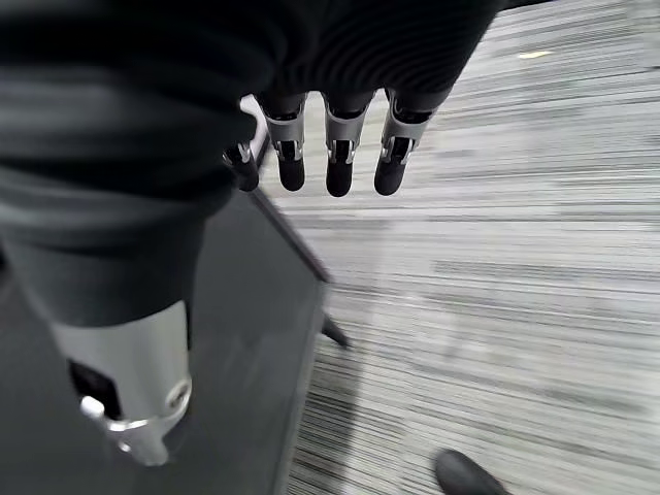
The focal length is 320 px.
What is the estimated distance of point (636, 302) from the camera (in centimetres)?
54.1

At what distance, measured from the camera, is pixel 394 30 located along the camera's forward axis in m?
0.070

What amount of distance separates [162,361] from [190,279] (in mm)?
19

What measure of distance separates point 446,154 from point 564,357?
518 millimetres

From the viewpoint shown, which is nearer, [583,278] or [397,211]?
[583,278]

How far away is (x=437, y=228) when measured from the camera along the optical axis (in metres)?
0.725

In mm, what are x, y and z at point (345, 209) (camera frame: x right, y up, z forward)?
(83, 140, 848)

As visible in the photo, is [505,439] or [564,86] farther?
[564,86]

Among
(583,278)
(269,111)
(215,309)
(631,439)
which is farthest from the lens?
(583,278)

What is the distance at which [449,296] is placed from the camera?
2.117ft

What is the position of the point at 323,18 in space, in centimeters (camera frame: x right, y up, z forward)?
(0.2, 5.0, 6.6)

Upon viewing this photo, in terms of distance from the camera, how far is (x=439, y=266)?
683 mm

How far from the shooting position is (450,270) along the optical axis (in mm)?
670

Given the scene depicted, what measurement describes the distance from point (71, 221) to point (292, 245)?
1.055 feet

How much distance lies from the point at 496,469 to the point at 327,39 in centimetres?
61.8

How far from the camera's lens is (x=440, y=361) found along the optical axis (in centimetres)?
59.3

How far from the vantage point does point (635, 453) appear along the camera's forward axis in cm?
45.3

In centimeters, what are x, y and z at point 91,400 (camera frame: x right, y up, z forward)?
(-4.7, -2.9, 6.9)

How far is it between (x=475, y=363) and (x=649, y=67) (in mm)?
812

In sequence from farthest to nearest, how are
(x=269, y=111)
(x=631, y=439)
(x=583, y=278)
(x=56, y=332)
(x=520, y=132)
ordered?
1. (x=520, y=132)
2. (x=583, y=278)
3. (x=631, y=439)
4. (x=269, y=111)
5. (x=56, y=332)

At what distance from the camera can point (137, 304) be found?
6.4cm

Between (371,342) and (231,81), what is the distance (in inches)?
25.15

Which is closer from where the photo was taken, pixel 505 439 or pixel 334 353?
pixel 505 439
